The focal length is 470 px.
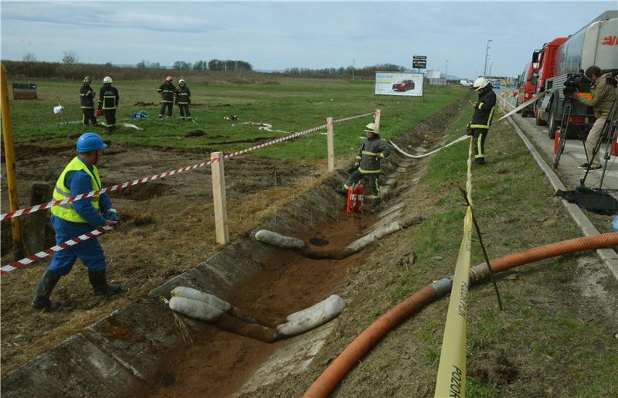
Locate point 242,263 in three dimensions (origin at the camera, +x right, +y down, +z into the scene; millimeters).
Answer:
(-1026, 1008, 7270)

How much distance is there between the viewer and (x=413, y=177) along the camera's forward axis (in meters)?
13.4

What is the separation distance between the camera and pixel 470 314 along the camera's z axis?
14.2 feet

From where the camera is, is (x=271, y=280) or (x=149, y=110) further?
(x=149, y=110)

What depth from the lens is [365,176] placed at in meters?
10.4

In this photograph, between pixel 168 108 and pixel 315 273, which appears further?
pixel 168 108

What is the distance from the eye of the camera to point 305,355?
16.7 feet

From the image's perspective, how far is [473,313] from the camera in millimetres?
4328

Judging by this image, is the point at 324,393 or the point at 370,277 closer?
the point at 324,393

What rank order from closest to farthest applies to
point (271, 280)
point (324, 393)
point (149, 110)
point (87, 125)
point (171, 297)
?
point (324, 393) → point (171, 297) → point (271, 280) → point (87, 125) → point (149, 110)

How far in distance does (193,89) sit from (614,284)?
46.6 m

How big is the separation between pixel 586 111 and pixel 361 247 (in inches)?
379

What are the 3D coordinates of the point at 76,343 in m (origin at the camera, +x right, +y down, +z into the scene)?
(-2.29, 1.42, 4.61)

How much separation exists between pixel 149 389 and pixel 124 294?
1.30 metres

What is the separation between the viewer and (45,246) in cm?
689

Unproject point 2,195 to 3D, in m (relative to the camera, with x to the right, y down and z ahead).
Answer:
(-6.24, -0.06, 9.53)

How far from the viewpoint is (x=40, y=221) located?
257 inches

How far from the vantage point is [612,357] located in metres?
3.50

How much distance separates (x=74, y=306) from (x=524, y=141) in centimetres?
1248

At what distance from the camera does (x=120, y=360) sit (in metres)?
4.82

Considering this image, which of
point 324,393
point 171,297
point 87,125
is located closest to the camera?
point 324,393

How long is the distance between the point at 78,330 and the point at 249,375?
1.85 m

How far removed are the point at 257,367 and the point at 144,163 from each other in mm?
8926
